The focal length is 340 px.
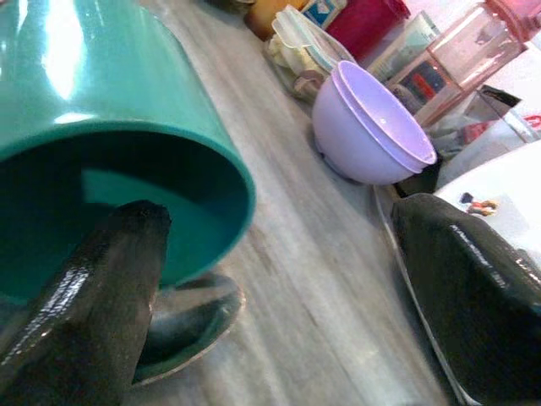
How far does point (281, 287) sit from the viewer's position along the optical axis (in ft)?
0.668

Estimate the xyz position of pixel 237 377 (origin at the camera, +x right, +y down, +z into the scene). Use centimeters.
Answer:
(-1.4, 7.8, 15.0)

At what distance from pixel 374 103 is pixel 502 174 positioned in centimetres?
15.6

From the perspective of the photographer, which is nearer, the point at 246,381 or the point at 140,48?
the point at 140,48

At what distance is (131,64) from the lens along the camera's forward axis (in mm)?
92

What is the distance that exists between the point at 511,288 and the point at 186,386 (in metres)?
0.121

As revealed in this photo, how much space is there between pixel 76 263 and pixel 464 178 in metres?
0.333

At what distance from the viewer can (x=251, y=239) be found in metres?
0.210

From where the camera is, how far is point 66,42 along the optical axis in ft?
0.295

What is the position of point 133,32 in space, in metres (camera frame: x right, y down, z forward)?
(-0.044, -0.054, 0.108)

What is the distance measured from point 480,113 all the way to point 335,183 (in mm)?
278

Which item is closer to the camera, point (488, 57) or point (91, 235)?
point (91, 235)

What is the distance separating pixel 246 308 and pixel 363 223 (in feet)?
0.640

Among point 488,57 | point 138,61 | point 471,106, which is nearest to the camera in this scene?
point 138,61

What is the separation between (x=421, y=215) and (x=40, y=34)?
11.2cm

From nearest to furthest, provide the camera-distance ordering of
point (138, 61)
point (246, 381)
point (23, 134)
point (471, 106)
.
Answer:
point (23, 134) < point (138, 61) < point (246, 381) < point (471, 106)

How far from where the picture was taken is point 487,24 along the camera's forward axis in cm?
37.7

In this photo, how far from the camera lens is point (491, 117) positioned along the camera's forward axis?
463mm

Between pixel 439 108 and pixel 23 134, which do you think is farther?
pixel 439 108

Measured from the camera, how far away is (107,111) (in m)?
0.073

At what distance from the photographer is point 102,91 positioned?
0.078 metres

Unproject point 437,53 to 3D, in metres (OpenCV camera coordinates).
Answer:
(0.204, -0.180, 0.408)

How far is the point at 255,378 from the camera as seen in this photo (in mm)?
156
